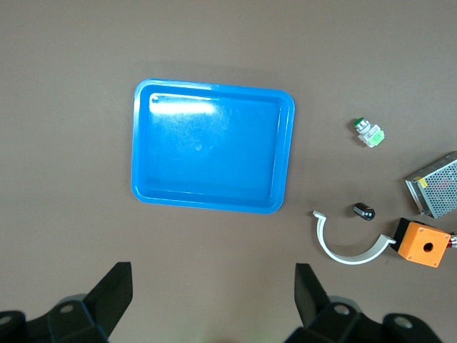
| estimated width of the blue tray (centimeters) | 33.0 |
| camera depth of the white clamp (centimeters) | 62.9 |
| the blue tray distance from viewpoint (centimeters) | 61.1 |
